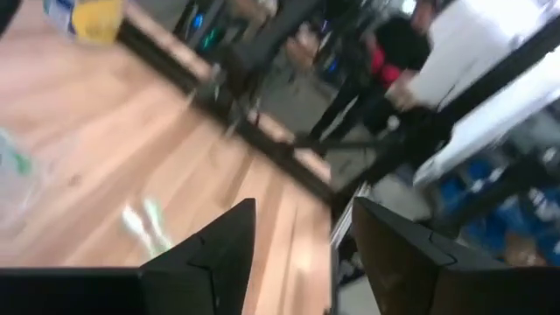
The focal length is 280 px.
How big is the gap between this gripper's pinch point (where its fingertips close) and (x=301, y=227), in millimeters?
470

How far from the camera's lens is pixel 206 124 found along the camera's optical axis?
58.0 cm

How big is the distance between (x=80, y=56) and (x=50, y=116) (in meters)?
0.163

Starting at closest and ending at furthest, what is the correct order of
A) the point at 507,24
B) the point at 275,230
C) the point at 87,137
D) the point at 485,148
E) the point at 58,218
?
1. the point at 58,218
2. the point at 87,137
3. the point at 275,230
4. the point at 507,24
5. the point at 485,148

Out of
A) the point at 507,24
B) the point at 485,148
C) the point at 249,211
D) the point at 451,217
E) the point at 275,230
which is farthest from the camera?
the point at 485,148

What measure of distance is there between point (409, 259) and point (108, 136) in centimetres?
43.7

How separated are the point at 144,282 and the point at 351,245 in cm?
71.0

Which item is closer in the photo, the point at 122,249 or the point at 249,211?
the point at 249,211

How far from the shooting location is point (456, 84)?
401.1 centimetres

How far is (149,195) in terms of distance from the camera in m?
0.383

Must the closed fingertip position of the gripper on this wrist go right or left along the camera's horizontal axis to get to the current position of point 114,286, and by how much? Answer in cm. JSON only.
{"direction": "left", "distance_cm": 3.1}

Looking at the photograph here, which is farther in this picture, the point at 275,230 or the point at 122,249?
the point at 275,230

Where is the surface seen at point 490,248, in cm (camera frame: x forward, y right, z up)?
(422.9, 314.4, -132.4)

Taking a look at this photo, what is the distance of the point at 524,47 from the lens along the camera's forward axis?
471mm

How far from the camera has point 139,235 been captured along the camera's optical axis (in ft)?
1.104

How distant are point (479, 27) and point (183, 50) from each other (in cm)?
437.4

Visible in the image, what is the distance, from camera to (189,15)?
220.2 centimetres

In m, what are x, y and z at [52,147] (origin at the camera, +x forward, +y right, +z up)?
(0.337, -0.275, 0.015)

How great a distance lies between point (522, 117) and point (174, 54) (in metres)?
4.643

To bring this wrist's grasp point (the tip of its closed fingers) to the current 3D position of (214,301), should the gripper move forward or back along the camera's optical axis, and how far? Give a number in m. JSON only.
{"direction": "back", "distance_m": 0.050}

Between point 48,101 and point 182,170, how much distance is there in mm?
195

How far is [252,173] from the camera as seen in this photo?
57.4 cm

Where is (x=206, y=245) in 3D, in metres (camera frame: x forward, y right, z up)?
(0.067, -0.018, -0.020)

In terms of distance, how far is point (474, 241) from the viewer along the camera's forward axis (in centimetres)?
425.6

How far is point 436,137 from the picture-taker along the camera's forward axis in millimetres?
556

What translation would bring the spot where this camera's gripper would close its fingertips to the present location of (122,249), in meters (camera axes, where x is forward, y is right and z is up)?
(0.204, -0.188, -0.081)

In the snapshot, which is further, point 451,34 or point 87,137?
point 451,34
